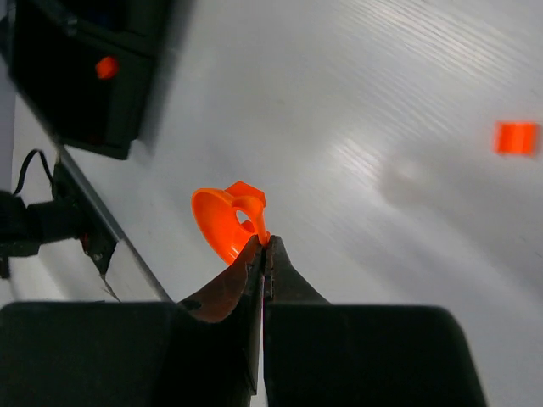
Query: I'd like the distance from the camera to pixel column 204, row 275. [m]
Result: 0.350 metres
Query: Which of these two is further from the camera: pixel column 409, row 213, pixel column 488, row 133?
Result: pixel column 409, row 213
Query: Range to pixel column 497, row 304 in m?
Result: 0.182 metres
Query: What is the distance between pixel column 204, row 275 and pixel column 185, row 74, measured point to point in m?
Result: 0.201 metres
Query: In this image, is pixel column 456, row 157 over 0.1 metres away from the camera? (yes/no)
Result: yes
